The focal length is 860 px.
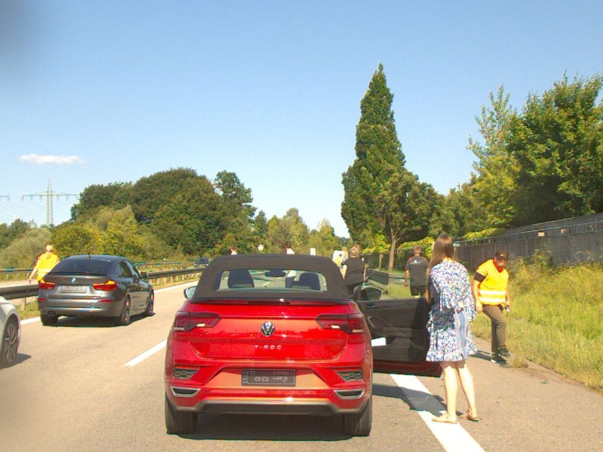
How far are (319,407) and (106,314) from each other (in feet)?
38.9

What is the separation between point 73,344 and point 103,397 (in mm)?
5596

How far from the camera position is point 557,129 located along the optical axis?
29990mm

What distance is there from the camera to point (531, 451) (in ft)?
22.6

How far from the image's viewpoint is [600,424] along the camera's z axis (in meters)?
7.97

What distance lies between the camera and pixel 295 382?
684 centimetres

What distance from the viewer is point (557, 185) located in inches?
1245

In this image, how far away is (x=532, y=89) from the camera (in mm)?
30566

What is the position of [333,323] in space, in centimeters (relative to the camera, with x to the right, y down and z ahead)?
(26, 75, 687)

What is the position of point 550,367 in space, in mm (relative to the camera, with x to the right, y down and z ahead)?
(3591, 1947, 12296)

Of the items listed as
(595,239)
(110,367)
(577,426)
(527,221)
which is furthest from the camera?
(527,221)

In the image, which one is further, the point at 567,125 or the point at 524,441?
the point at 567,125

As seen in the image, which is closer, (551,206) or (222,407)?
(222,407)

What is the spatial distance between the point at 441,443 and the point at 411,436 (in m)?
0.44

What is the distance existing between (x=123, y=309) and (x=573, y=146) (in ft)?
60.3

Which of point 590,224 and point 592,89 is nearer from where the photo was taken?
point 590,224

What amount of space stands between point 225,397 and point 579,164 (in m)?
26.1

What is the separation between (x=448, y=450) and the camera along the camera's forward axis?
22.8ft

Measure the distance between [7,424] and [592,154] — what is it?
25194 mm

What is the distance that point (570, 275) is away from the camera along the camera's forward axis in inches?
932

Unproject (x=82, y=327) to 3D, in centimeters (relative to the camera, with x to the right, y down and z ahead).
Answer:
(-457, 202, 1784)

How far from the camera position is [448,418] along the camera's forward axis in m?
8.04

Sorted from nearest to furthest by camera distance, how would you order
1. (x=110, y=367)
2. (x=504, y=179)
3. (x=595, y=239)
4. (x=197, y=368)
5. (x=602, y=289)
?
(x=197, y=368)
(x=110, y=367)
(x=602, y=289)
(x=595, y=239)
(x=504, y=179)
